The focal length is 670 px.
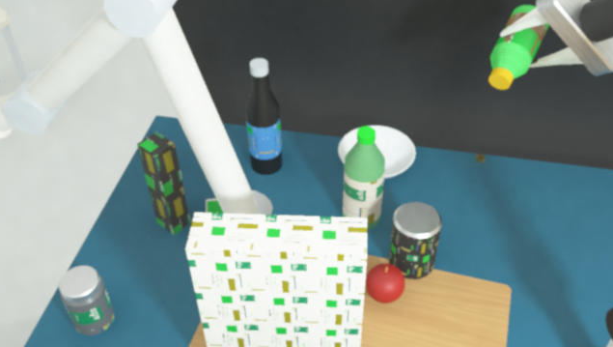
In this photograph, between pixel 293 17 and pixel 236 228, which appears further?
pixel 293 17

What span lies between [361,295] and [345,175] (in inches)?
13.02

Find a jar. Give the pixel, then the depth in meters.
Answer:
[86,300], 0.952 meters

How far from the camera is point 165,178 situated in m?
1.06

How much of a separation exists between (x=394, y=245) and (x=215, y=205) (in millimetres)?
322

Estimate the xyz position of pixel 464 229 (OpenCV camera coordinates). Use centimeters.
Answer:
(27.2, 9.6, 114.6)

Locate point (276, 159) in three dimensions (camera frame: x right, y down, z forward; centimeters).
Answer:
(-5.5, -2.7, 123.3)

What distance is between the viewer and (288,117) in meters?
1.50

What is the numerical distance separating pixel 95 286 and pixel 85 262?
0.17 meters

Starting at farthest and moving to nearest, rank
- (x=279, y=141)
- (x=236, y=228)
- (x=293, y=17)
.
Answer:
(x=293, y=17), (x=279, y=141), (x=236, y=228)

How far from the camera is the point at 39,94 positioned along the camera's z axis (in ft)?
2.79

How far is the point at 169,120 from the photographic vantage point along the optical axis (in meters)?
1.37

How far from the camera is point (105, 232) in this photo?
45.46 inches

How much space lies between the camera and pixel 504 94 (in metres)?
1.34

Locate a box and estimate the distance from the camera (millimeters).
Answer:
[164, 182], 1062 millimeters

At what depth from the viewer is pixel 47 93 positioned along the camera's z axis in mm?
841

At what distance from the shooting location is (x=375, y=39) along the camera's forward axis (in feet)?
4.30

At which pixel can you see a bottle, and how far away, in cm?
(515, 50), 91.0 cm

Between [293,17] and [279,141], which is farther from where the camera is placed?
[293,17]

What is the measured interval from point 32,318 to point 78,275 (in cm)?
108.2
